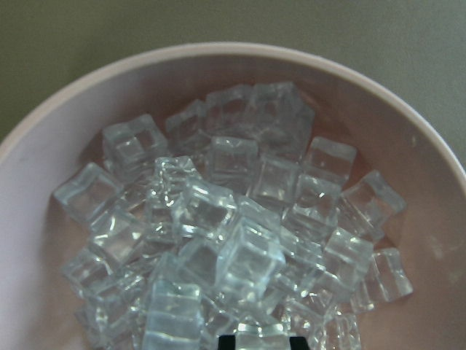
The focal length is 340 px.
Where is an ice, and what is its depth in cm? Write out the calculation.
Position in the image: (89, 193)
Opposite edges: (70, 216), (105, 171)
Size in pixels = sqrt((105 - 70)^2 + (216 - 171)^2) = 57 px
Actual size: about 2.7 cm
Distance = focal length * actual size / size in pixels = 340 * 2.7 / 57 = 16.1 cm
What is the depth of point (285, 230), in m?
0.161
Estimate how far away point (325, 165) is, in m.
0.162
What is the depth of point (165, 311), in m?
0.137
